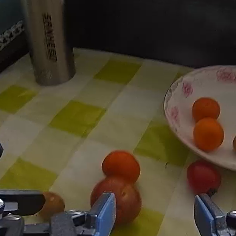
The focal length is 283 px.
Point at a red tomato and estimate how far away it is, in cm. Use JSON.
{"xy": [203, 176], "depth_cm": 24.9}
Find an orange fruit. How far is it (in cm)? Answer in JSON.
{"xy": [120, 165], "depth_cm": 24.7}
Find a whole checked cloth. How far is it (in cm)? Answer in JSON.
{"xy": [76, 117], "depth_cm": 33.7}
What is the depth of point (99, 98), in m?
0.365
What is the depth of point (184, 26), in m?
0.383
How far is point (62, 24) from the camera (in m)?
0.339
